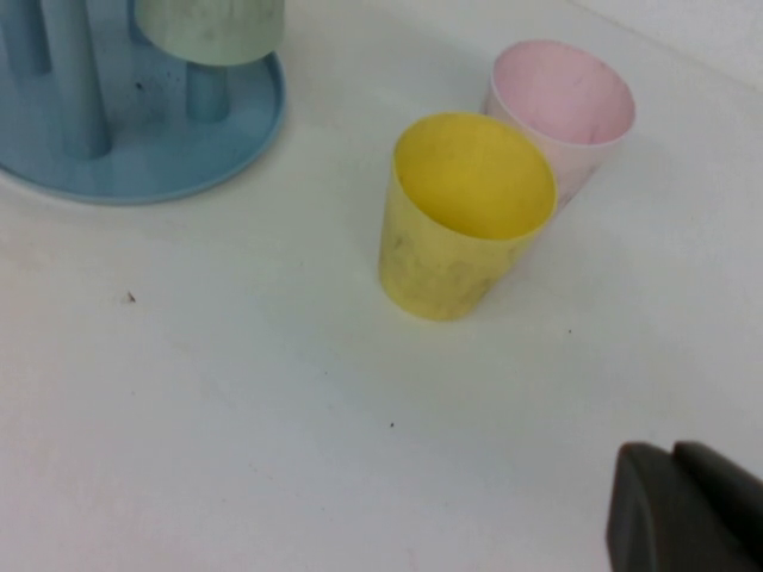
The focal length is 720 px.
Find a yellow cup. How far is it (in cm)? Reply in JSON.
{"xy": [472, 187], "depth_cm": 36.4}
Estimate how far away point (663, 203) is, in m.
0.46
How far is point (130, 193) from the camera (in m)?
0.37
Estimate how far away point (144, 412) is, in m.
0.32
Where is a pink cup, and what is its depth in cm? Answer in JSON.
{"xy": [552, 89], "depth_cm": 39.4}
